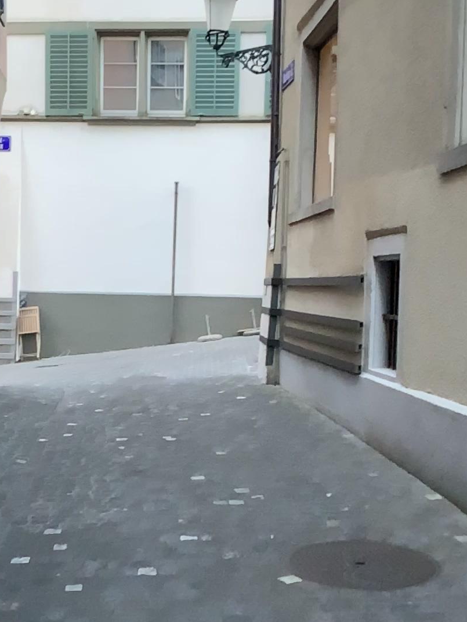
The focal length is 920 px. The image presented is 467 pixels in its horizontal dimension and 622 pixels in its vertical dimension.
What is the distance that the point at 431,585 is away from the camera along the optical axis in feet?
13.1

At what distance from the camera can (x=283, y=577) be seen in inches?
162

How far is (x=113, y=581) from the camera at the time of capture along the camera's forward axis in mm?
4046

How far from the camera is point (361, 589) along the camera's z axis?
3947mm
